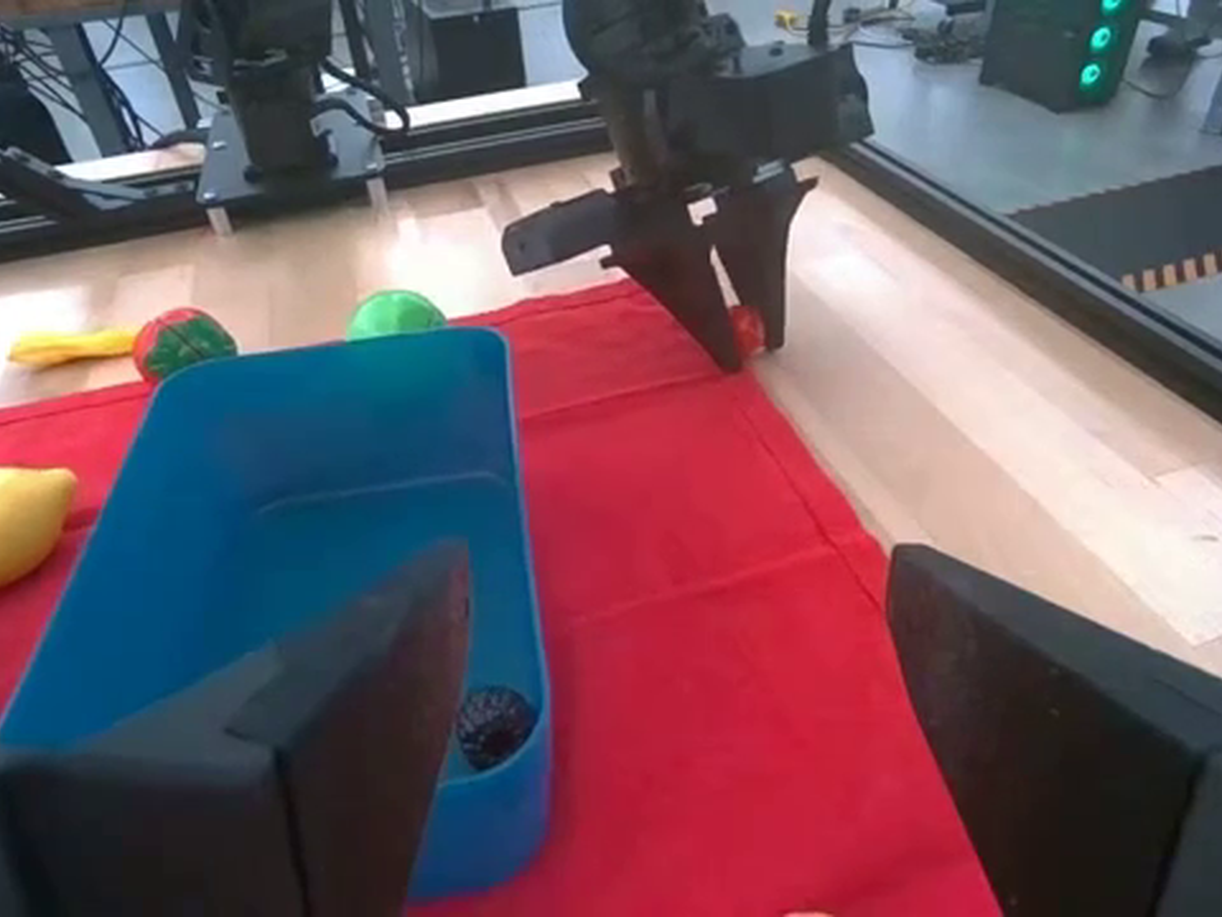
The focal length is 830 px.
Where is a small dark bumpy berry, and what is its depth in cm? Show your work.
Pixel: (495, 714)
Edges: (464, 750), (520, 694)
Apparent span = sqrt((520 - 464)^2 + (750 - 694)^2) = 79 px
True span ≈ 2.2 cm
Distance from the camera = focal length * true span / apparent span = 830 * 2.2 / 79 = 23.1 cm
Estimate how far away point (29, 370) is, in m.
0.438
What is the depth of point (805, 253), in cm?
48.8
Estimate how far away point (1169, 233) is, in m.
2.291
